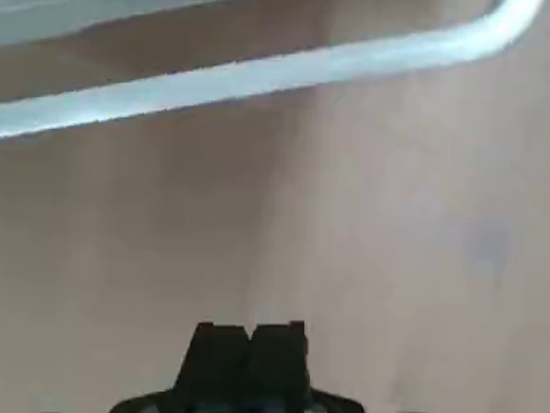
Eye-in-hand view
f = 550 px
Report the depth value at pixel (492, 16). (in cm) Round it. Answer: 11 centimetres
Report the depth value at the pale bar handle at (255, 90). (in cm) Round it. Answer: 12 centimetres
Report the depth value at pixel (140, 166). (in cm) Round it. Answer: 39 centimetres
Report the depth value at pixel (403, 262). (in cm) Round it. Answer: 39 centimetres
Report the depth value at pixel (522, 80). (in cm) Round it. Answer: 35 centimetres
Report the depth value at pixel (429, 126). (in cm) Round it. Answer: 36 centimetres
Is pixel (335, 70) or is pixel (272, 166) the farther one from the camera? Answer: Pixel (272, 166)
